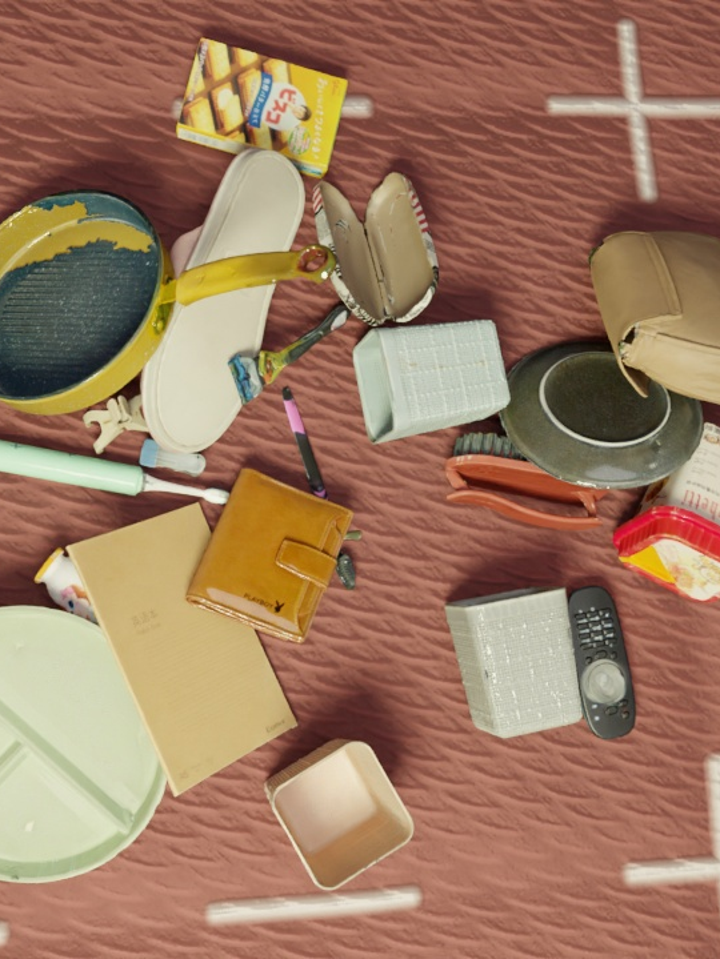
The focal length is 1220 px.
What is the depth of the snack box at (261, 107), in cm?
110.5
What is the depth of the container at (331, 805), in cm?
99.7
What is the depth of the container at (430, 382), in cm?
107.0
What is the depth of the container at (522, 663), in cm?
105.0
